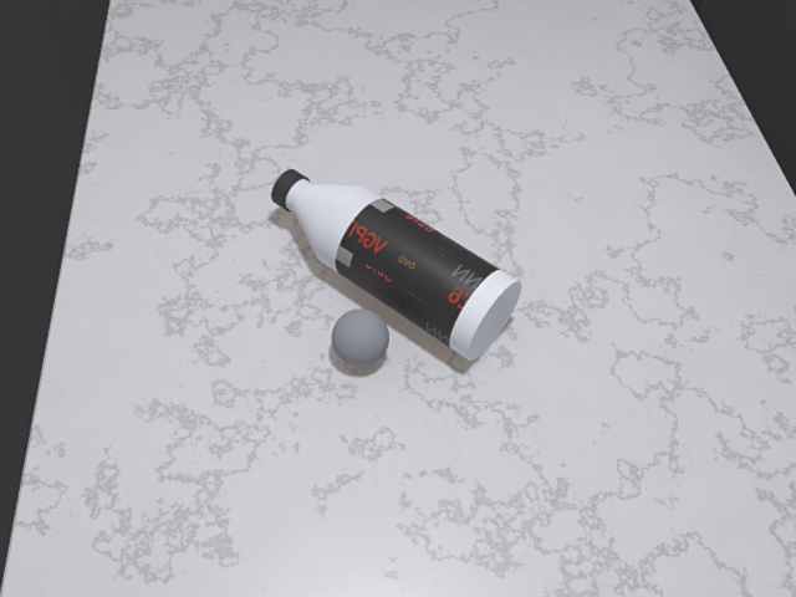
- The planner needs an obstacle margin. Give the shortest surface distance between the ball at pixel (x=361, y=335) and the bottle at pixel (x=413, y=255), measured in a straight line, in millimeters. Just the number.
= 13
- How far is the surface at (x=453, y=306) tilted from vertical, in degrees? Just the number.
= 42
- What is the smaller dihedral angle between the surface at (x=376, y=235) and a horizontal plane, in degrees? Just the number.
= 26
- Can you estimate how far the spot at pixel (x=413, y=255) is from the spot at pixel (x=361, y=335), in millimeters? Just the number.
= 65
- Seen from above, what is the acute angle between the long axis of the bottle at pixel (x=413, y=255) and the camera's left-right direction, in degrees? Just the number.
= 38
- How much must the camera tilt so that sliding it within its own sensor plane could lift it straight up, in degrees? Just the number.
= 52
